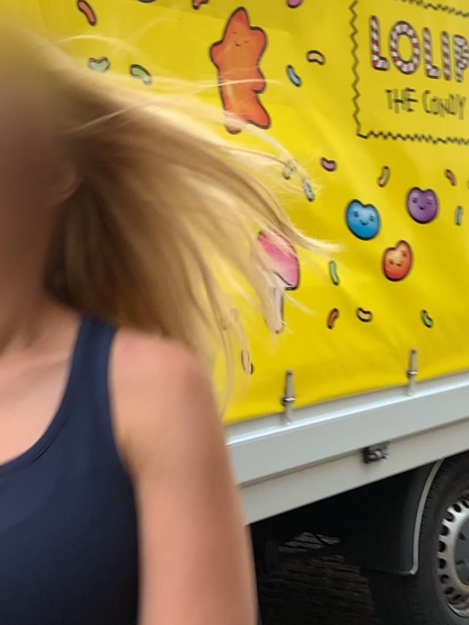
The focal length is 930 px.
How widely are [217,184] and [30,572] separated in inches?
13.4

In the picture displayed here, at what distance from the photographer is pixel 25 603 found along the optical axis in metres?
0.66

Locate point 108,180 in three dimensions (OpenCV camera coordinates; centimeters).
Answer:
(-11, -11, 77)

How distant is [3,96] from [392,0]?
2365 mm

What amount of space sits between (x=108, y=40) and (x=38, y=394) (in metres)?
1.50

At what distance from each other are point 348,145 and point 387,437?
0.89 m

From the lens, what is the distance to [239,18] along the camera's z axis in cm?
239

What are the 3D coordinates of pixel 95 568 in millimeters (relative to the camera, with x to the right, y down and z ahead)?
(-101, 186, 674)

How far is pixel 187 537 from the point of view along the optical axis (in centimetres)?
69

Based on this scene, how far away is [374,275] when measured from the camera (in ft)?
9.12

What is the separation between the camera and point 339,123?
8.77 ft

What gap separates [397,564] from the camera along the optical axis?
10.1ft

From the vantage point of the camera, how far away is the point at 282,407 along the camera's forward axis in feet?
7.99

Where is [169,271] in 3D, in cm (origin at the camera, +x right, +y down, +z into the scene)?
(-6, -3, 79)

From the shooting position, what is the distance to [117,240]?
790 mm

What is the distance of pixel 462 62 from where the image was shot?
3.14 metres
